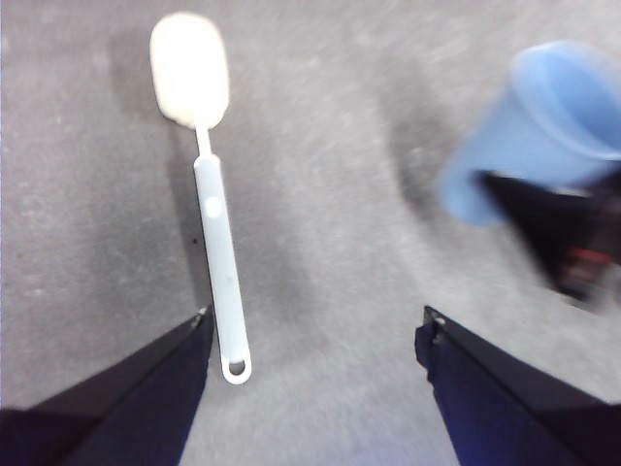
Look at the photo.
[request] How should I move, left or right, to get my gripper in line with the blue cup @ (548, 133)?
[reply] Right
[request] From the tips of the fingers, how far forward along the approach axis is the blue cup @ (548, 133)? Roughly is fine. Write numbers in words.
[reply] Fifteen centimetres
